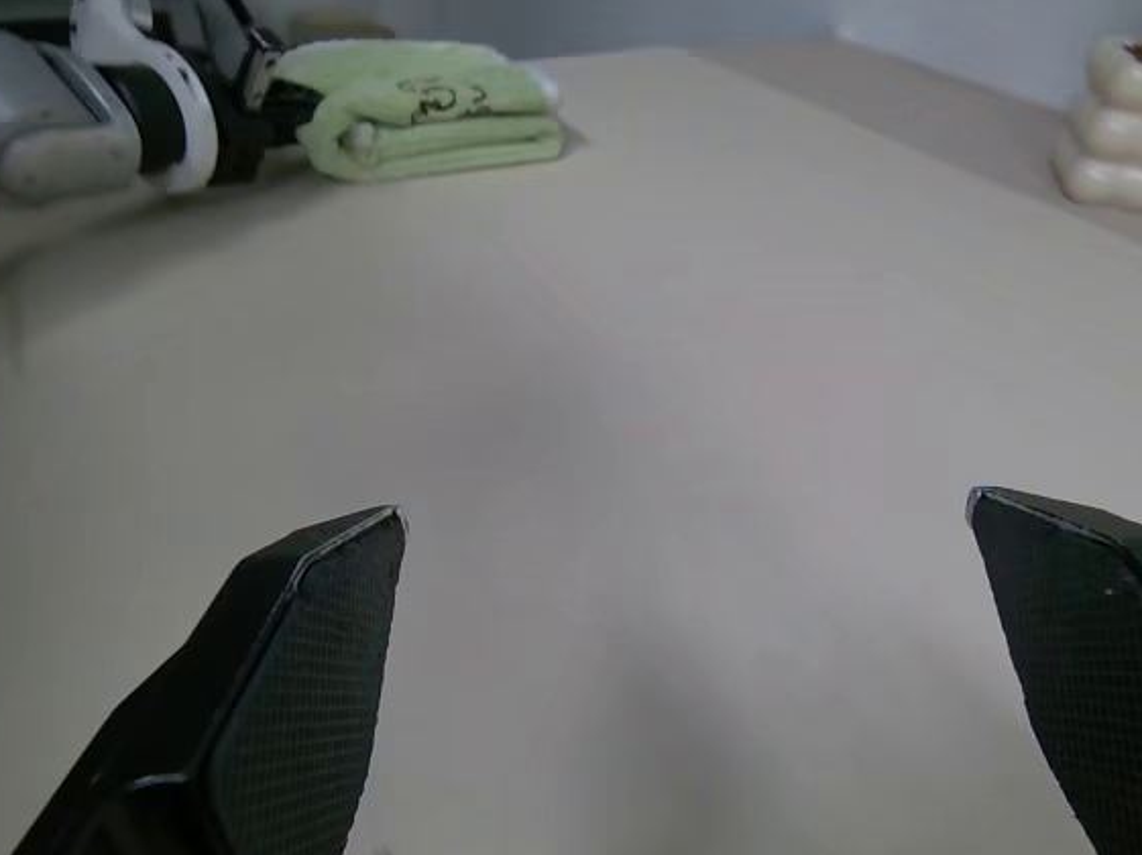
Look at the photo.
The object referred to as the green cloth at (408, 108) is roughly 14.0 centimetres long.
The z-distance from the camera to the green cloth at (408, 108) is 44.5 centimetres.
